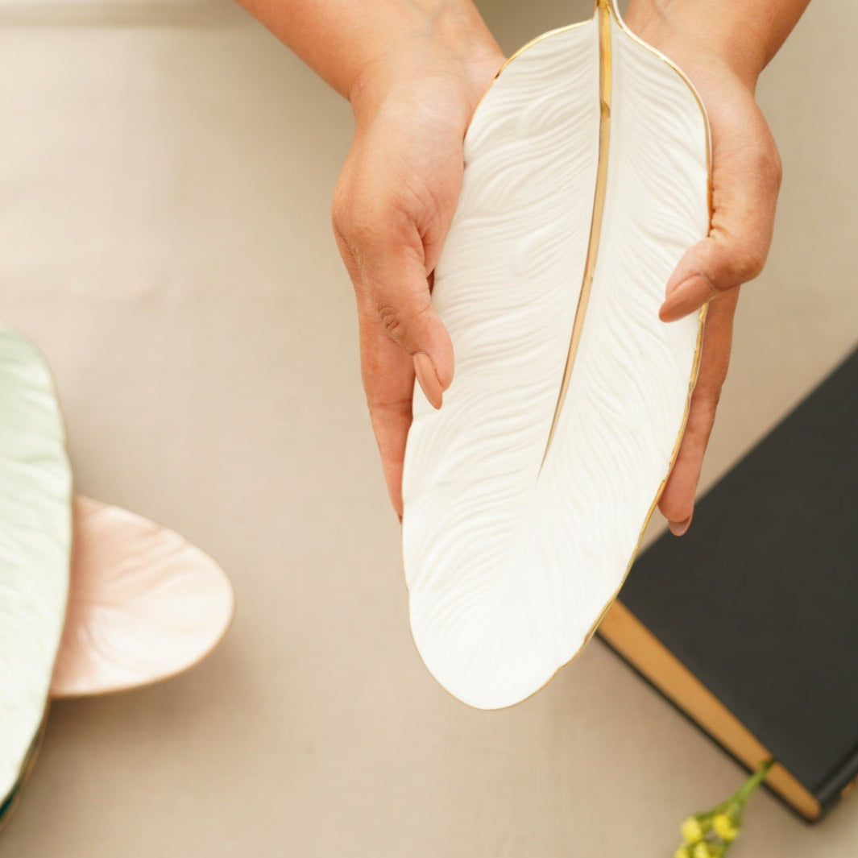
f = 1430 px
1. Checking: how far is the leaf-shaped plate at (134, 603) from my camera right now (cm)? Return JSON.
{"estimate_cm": 70.8}
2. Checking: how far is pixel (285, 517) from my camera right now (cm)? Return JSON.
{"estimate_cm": 77.1}
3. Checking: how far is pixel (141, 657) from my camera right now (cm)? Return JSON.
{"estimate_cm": 69.0}
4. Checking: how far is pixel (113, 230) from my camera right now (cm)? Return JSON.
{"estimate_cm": 84.5}
